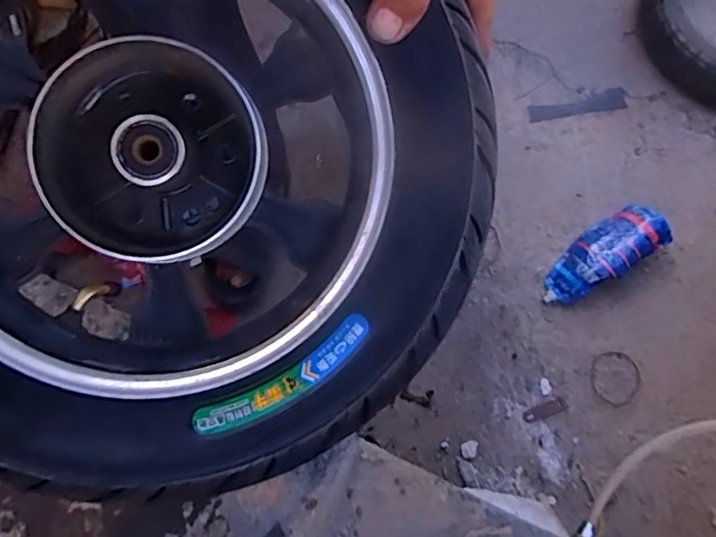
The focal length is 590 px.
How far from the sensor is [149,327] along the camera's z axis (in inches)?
14.20

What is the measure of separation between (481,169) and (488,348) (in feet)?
2.061

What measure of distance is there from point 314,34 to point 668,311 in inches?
31.99

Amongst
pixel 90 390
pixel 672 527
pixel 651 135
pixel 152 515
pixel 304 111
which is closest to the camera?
pixel 90 390

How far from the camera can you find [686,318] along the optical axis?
0.928m

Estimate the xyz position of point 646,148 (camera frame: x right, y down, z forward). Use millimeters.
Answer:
(512, -214, 1037)

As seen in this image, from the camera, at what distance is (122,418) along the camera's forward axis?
0.328 m

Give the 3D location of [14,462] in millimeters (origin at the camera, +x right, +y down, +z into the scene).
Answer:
(-177, 100, 314)

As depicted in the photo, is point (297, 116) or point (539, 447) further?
point (539, 447)

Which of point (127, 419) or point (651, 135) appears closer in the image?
point (127, 419)

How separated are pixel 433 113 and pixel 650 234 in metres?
0.716

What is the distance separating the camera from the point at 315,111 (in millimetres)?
360

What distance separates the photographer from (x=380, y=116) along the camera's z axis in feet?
1.087

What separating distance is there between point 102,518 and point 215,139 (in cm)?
34.5

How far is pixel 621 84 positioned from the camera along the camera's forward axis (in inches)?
42.61

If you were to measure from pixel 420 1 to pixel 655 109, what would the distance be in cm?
92.4

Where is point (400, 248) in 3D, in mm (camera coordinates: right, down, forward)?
(24, -12, 335)

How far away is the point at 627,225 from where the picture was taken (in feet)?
3.061

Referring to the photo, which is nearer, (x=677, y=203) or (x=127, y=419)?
(x=127, y=419)

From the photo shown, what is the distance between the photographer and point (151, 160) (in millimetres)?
327

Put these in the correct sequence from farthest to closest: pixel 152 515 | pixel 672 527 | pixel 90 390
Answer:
1. pixel 672 527
2. pixel 152 515
3. pixel 90 390

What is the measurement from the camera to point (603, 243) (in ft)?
3.088

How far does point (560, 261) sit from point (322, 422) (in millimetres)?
722
